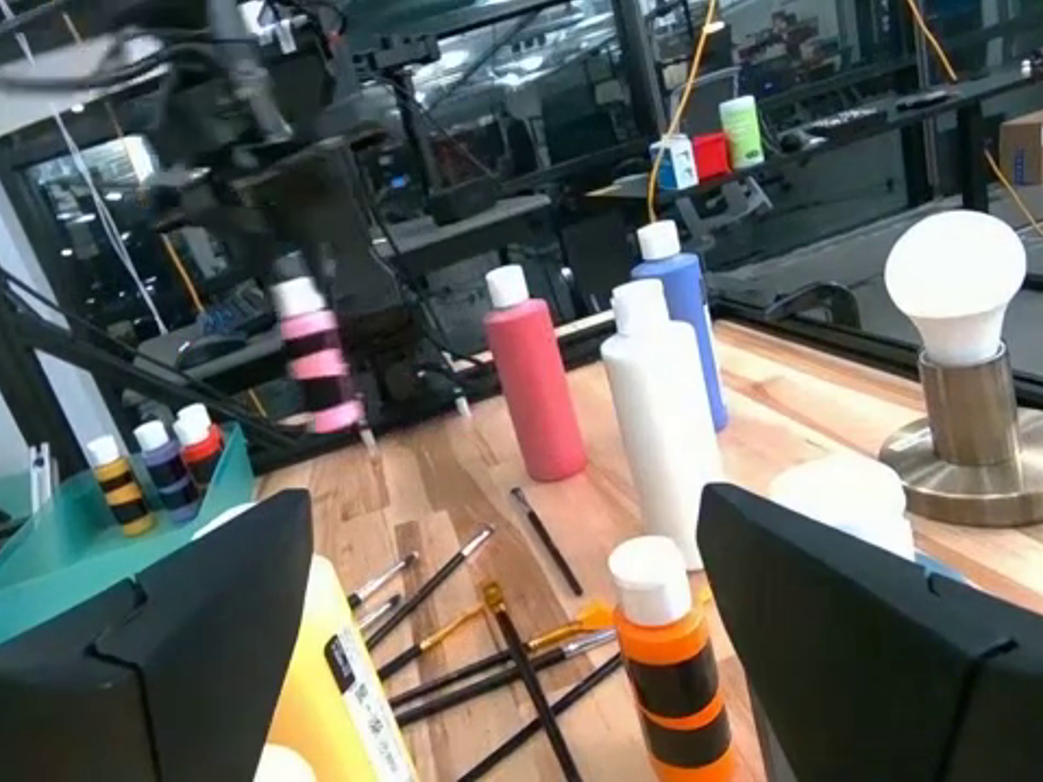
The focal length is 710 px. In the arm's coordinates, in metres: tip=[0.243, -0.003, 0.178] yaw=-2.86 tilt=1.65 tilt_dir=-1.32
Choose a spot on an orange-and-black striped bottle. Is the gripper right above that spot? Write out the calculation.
Orange-and-black striped bottle: pixel (663, 621)
Spot straight below the gripper: below the picture
Offset right in the picture ~ 0.031 m
Offset up in the picture ~ 0.117 m
Picture right, in the arm's axes = (cos(yaw), sin(yaw)) = (cos(-2.86), sin(-2.86)) = (-0.961, -0.278)
Picture up, in the arm's axes = (-sin(yaw), cos(yaw)) = (0.278, -0.961)
Move = offset right * picture right + offset up * picture up = 0.031 * (-0.961, -0.278) + 0.117 * (0.278, -0.961) = (0.003, -0.121) m
Target = tip + move = (0.243, -0.003) + (0.003, -0.121) = (0.246, -0.124) m
Length of the move = sqrt(0.003**2 + (-0.121)**2) = 0.121 m
Lined up (within 0.02 m)? 0.121 >= 0.02, so no
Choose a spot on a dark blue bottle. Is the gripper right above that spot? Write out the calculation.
Dark blue bottle: pixel (663, 262)
Spot straight below the gripper: below the picture
Offset right in the picture ~ 0.135 m
Offset up in the picture ~ 0.423 m
Picture right, in the arm's axes = (cos(yaw), sin(yaw)) = (cos(-2.86), sin(-2.86)) = (-0.961, -0.278)
Picture up, in the arm's axes = (-sin(yaw), cos(yaw)) = (0.278, -0.961)
Move = offset right * picture right + offset up * picture up = 0.135 * (-0.961, -0.278) + 0.423 * (0.278, -0.961) = (-0.012, -0.444) m
Target = tip + move = (0.243, -0.003) + (-0.012, -0.444) = (0.231, -0.447) m
Length of the move = sqrt((-0.012)**2 + (-0.444)**2) = 0.444 m
Lined up (within 0.02 m)? 0.444 >= 0.02, so no
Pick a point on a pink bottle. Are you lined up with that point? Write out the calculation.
Pink bottle: pixel (521, 338)
Spot straight below the gripper: below the picture
Offset right in the picture ~ 0.019 m
Offset up in the picture ~ 0.406 m
Picture right, in the arm's axes = (cos(yaw), sin(yaw)) = (cos(-2.86), sin(-2.86)) = (-0.961, -0.278)
Picture up, in the arm's axes = (-sin(yaw), cos(yaw)) = (0.278, -0.961)
Move = offset right * picture right + offset up * picture up = 0.019 * (-0.961, -0.278) + 0.406 * (0.278, -0.961) = (0.095, -0.395) m
Target = tip + move = (0.243, -0.003) + (0.095, -0.395) = (0.338, -0.398) m
Length of the move = sqrt(0.095**2 + (-0.395)**2) = 0.406 m
Lined up (within 0.02 m)? 0.406 >= 0.02, so no
